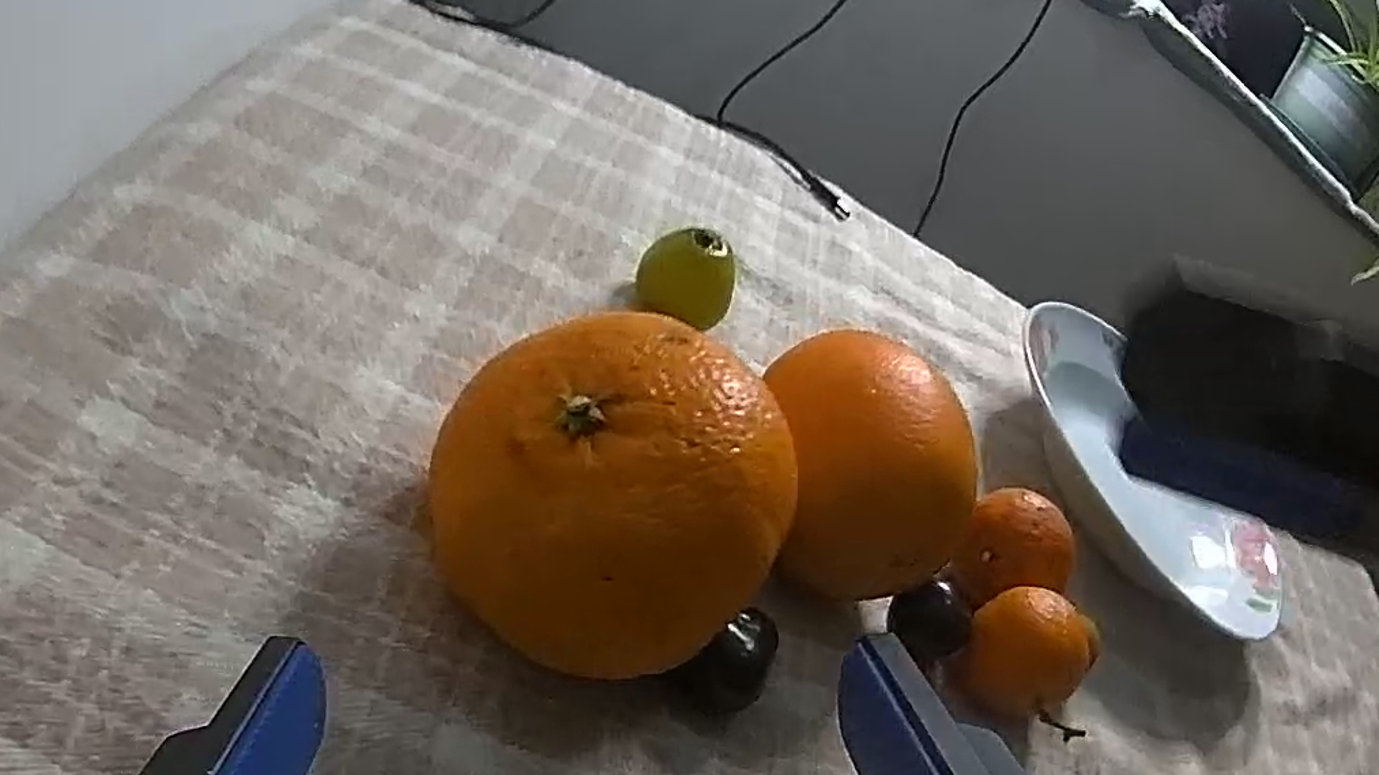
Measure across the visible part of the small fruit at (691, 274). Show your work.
Physical span ≈ 3.2 cm
Opposite edges: (640, 257), (735, 290)
Span in the image = √((735 − 640)² + (290 − 257)²) = 101 px
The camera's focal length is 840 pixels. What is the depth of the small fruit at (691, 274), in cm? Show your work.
Depth = focal length × physical span ÷ span in the image = 840 × 3.2 ÷ 101 = 26.6 cm
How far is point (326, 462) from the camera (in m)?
0.18
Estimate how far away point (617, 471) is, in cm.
13.9
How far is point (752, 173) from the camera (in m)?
0.37
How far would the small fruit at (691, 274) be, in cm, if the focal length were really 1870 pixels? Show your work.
Depth = focal length × physical span ÷ span in the image = 1870 × 3.2 ÷ 101 = 59.2 cm
